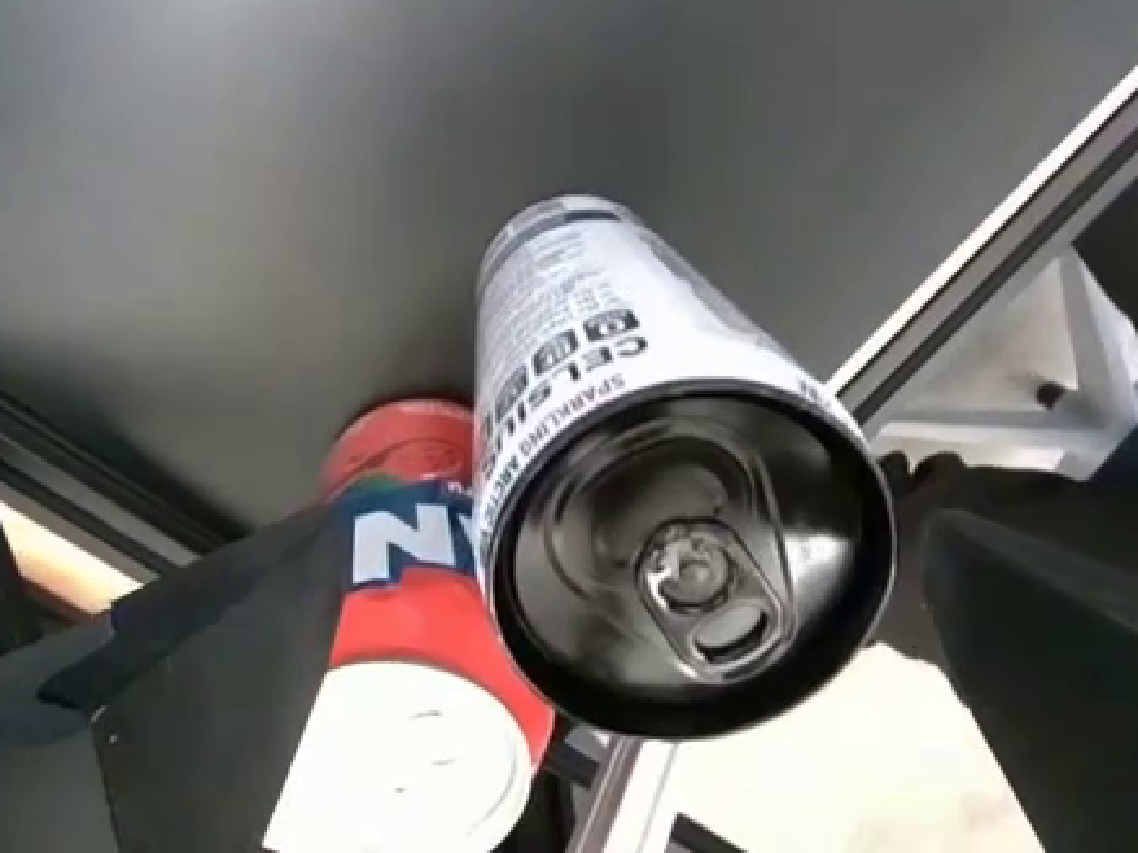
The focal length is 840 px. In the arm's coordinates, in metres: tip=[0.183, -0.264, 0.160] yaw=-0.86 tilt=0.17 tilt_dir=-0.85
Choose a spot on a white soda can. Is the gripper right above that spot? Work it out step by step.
White soda can: at (688, 506)
Spot straight below the gripper: (622, 523)
Gap right in the picture ≈ 0.010 m
Gap up in the picture ≈ 0.001 m
Picture right, in the arm's axes = (cos(yaw), sin(yaw)) = (cos(-0.86), sin(-0.86)) = (0.652, -0.758)
Picture up, in the arm's axes = (-sin(yaw), cos(yaw)) = (0.758, 0.652)
Move = gap right × picture right + gap up × picture up = 0.010 × (0.652, -0.758) + 0.001 × (0.758, 0.652) = (0.007, -0.007) m
Target = tip + move = (0.183, -0.264) + (0.007, -0.007) = (0.190, -0.271) m
Distance to move = √(0.007² + (-0.007)²) = 0.010 m
Lined up (within 0.02 m)? 0.010 < 0.02, so yes
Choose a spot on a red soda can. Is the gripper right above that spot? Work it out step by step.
Red soda can: at (429, 732)
Spot straight below the gripper: (622, 523)
Gap right in the picture ≈ -0.028 m
Gap up in the picture ≈ -0.060 m
Picture right, in the arm's axes = (cos(yaw), sin(yaw)) = (cos(-0.86), sin(-0.86)) = (0.652, -0.758)
Picture up, in the arm's axes = (-sin(yaw), cos(yaw)) = (0.758, 0.652)
Move = gap right × picture right + gap up × picture up = -0.028 × (0.652, -0.758) + (-0.060) × (0.758, 0.652) = (-0.064, -0.018) m
Target = tip + move = (0.183, -0.264) + (-0.064, -0.018) = (0.119, -0.282) m
Distance to move = √((-0.064)² + (-0.018)²) = 0.066 m
Lined up (within 0.02 m)? 0.066 ≥ 0.02, so no
